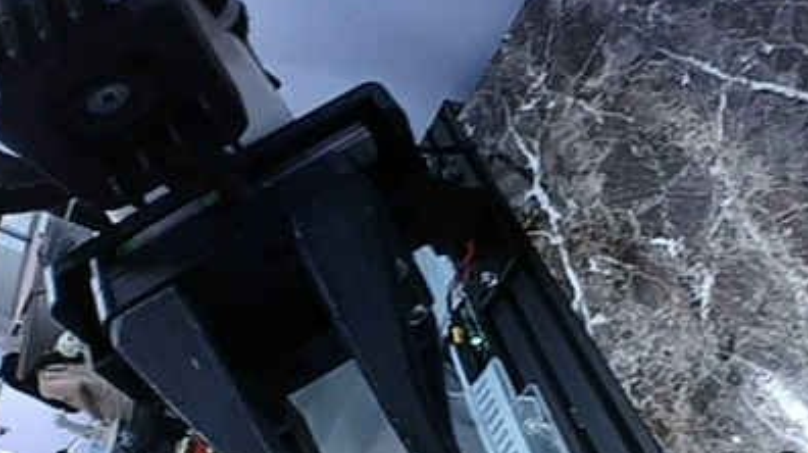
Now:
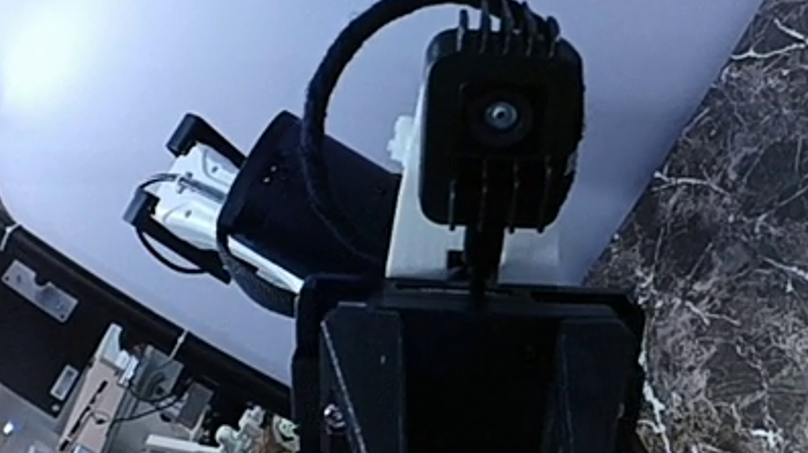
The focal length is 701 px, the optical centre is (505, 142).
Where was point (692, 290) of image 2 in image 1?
[584, 87]
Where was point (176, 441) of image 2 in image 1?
hidden
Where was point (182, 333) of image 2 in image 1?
hidden
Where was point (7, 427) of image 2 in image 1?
out of view
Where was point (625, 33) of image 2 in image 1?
out of view
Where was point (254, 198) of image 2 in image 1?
moved
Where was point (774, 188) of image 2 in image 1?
out of view
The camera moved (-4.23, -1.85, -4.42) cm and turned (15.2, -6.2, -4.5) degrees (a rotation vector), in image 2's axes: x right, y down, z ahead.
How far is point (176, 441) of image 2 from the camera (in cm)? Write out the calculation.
In image 1: hidden, so can't triangulate
Depth ≈ 115.4 cm
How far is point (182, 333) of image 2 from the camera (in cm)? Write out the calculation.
In image 1: hidden, so can't triangulate
Depth ≈ 76.1 cm
